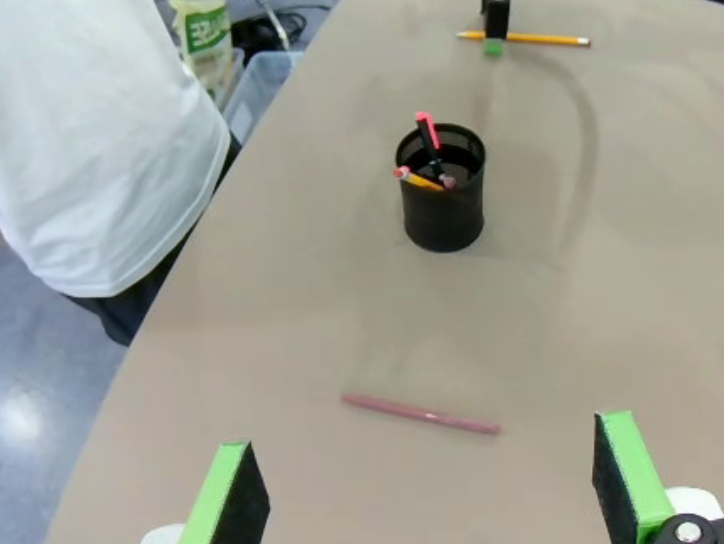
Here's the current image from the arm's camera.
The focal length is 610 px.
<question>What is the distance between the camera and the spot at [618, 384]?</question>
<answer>512 millimeters.</answer>
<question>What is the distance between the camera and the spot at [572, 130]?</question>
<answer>670 millimeters.</answer>
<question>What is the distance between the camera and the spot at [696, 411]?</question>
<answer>486 millimeters.</answer>
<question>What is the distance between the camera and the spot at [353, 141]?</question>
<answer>704 millimeters.</answer>
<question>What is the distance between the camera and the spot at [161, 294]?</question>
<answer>630 millimeters.</answer>
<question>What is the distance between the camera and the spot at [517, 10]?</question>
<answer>798 millimeters.</answer>
